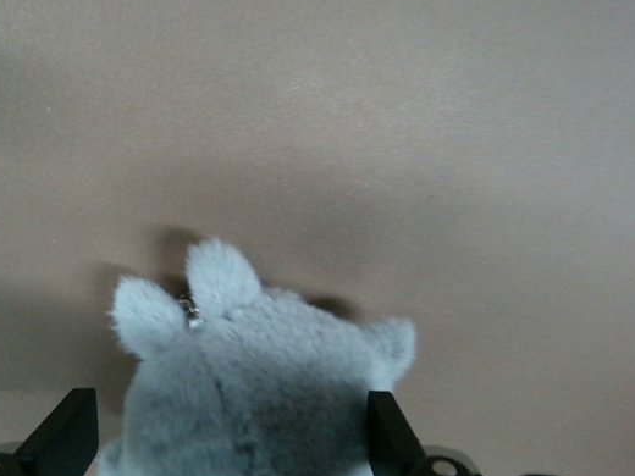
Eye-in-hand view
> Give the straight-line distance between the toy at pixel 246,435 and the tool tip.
The gap is 0.029 meters.
